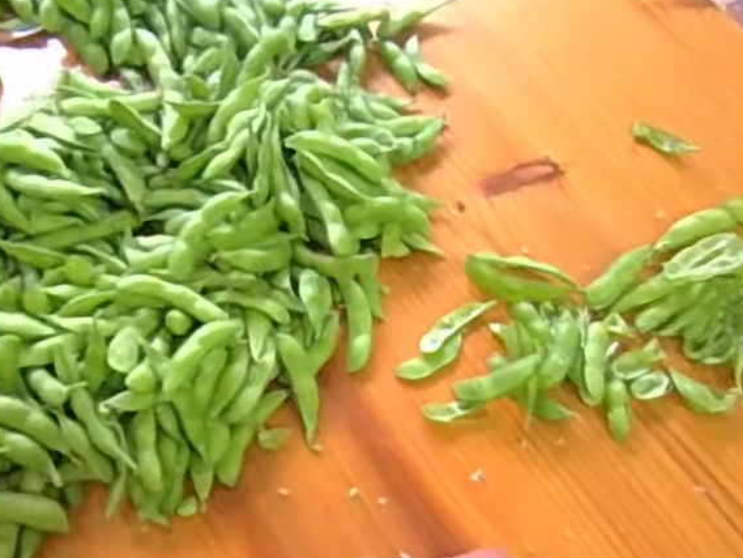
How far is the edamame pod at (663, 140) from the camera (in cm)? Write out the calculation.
Edges: (632, 124), (694, 152)
True size ≈ 4.1 cm
Apparent size = √((694 - 632)² + (152 - 124)²) = 68 px
Focal length ≈ 780 px
Distance from the camera = focal length × true size / apparent size = 780 × 4.1 / 68 = 47.0 cm
